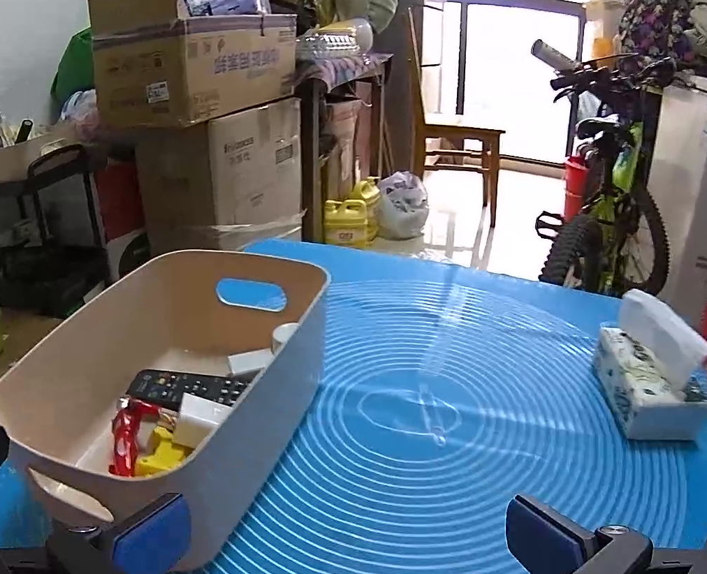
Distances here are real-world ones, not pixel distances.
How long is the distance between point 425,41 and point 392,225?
3.564 feet

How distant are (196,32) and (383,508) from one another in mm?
957

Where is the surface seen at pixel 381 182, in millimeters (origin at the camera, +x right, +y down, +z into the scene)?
(114, -430, 2110)

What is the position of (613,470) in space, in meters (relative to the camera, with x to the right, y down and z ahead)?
(0.234, 0.155, 0.403)

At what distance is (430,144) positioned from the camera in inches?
102.79

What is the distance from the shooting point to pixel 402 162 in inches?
92.97

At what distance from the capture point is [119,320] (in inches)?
18.57

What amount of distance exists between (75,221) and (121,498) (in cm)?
113.6

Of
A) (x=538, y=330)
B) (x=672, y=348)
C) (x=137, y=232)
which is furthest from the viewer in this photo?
(x=137, y=232)

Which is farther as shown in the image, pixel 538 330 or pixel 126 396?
pixel 538 330

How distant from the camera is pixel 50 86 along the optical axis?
4.286 feet

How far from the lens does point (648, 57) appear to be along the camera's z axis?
1.732 m

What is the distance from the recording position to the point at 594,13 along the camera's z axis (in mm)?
2330

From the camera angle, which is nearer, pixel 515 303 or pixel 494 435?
pixel 494 435

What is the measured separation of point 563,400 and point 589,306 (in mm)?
233

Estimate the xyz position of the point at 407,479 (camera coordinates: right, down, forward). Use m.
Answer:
(0.044, 0.156, 0.402)

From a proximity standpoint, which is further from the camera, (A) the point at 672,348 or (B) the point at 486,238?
(B) the point at 486,238

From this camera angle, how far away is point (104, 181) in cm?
115.7

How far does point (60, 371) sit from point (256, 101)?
95.2 centimetres

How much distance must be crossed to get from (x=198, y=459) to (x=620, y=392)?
0.397 metres

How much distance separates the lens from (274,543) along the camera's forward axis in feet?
1.132

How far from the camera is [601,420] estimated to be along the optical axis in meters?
0.463

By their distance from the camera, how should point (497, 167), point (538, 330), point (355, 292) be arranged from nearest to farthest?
point (538, 330) → point (355, 292) → point (497, 167)
